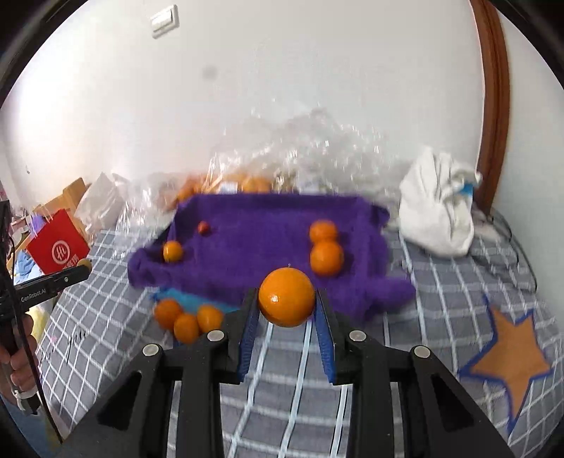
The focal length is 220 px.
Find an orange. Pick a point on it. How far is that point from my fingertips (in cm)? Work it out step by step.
Where the fingertips would meet: pixel (288, 299), depth ≈ 12.9 cm
Orange: pixel (286, 301), depth ≈ 10.2 cm
Ahead = object depth - fingertip depth = 10.2 - 12.9 = -2.7 cm
Right of the fingertips ≈ -0.1 cm
Down from the fingertips ≈ -0.7 cm
Total distance = √(ahead² + right² + down²) = √((-2.7)² + (-0.1)² + (-0.7)²) = 2.8 cm
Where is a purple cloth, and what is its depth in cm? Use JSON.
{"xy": [268, 247], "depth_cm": 32.4}
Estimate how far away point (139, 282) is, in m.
0.279
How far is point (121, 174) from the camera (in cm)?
59.6
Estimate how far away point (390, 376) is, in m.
0.061
